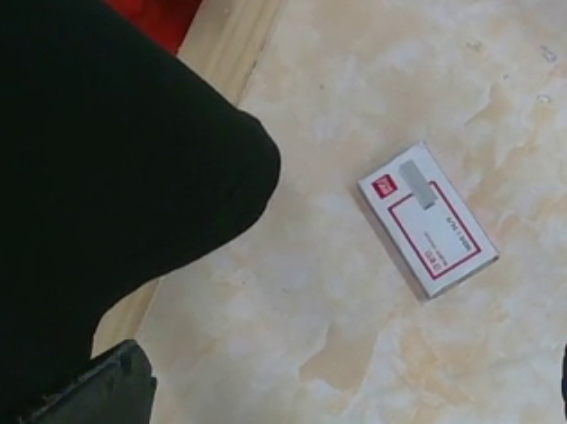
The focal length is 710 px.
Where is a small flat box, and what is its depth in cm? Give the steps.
Location: (427, 220)
Edge pixels: (386, 164), (463, 281)
Apparent size = √((463 − 386)² + (281 − 164)²) = 140 px
Physical size ≈ 6.9 cm
Distance from the camera = focal length × physical size / apparent size = 710 × 6.9 / 140 = 35.0 cm
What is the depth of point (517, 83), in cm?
36.0
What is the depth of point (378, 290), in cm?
34.6
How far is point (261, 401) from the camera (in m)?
0.341
